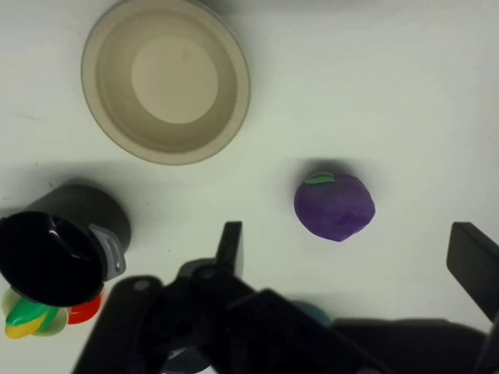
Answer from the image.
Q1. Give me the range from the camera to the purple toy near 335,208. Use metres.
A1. 0.377 m

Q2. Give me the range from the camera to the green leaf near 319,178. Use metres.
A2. 0.398 m

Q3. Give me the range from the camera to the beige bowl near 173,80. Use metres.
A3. 0.387 m

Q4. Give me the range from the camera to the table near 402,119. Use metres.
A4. 0.405 m

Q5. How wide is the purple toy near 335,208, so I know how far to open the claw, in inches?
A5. 3.1 in

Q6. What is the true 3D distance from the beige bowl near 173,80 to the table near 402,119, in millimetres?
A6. 242 mm

